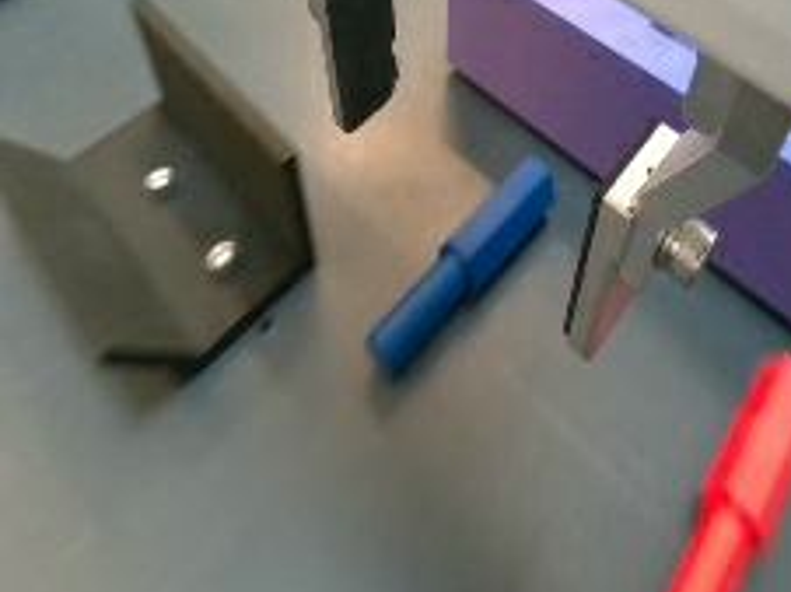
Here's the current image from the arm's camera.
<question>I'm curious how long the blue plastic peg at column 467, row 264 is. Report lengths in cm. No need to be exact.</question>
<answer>10cm</answer>
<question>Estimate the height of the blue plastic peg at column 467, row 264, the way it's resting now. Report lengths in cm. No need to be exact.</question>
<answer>2cm</answer>
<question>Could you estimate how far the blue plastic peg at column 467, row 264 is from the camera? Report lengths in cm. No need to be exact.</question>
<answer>22cm</answer>
